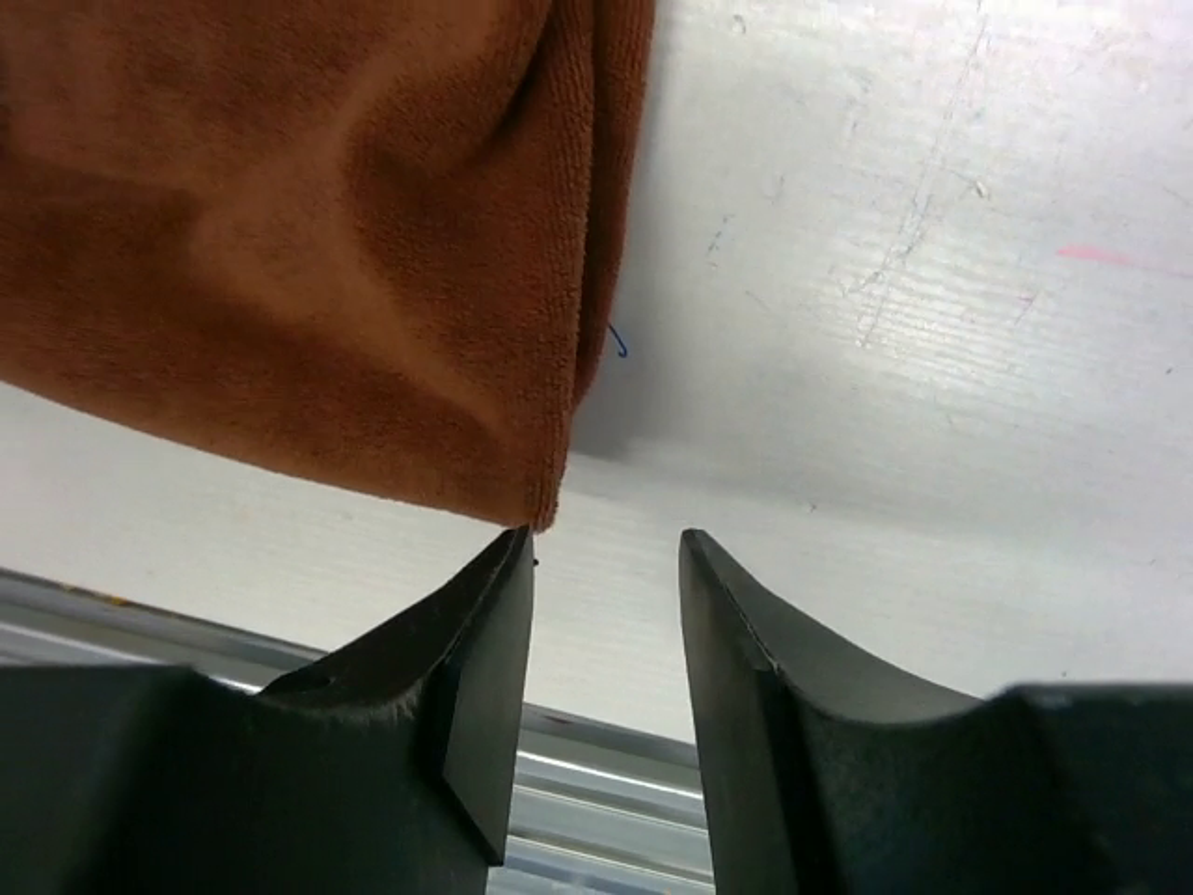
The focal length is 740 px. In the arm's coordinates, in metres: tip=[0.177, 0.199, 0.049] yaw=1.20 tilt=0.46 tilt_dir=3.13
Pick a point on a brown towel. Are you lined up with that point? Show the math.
Brown towel: at (312, 232)
Spot straight below the gripper: (636, 452)
Gap right in the picture ≈ -0.069 m
Gap up in the picture ≈ 0.056 m
Picture right, in the arm's axes = (cos(yaw), sin(yaw)) = (cos(1.20), sin(1.20)) = (0.362, 0.932)
Picture up, in the arm's axes = (-sin(yaw), cos(yaw)) = (-0.932, 0.362)
Move = gap right * picture right + gap up * picture up = -0.069 * (0.362, 0.932) + 0.056 * (-0.932, 0.362) = (-0.077, -0.044) m
New position = tip + move = (0.177, 0.199) + (-0.077, -0.044) = (0.100, 0.155) m
Length of the move = sqrt((-0.077)^2 + (-0.044)^2) = 0.089 m
Lined up (within 0.02 m)? 0.089 >= 0.02, so no
